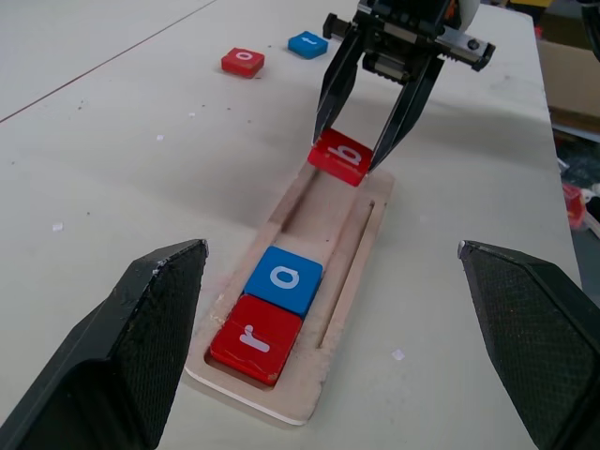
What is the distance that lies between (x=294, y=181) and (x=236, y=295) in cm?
8.7

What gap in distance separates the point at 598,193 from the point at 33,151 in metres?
1.50

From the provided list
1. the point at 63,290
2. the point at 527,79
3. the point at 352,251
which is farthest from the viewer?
the point at 527,79

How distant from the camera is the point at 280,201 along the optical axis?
0.21 m

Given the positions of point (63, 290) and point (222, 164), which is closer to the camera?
point (63, 290)

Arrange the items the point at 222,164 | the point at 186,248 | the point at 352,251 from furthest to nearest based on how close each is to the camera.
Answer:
the point at 222,164 → the point at 352,251 → the point at 186,248

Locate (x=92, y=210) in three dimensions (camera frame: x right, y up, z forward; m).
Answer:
(-0.109, 0.009, 0.193)

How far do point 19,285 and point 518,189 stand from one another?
299mm

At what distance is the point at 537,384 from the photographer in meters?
0.07

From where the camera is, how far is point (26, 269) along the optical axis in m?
0.16

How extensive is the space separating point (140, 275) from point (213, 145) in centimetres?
18.6

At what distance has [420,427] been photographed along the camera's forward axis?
0.14 meters

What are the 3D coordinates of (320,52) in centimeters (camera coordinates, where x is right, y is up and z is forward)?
(1.9, 17.0, 35.5)

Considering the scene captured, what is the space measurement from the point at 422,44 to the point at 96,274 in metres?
0.20

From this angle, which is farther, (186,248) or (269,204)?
(269,204)

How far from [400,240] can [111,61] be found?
265 mm

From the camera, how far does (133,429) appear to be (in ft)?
0.21

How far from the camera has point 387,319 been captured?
0.18m

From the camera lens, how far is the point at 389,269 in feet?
0.65

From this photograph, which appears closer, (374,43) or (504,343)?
(504,343)

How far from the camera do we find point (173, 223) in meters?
0.19

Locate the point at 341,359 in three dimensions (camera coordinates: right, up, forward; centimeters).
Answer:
(1.8, -5.7, 16.0)

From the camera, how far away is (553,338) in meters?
0.07
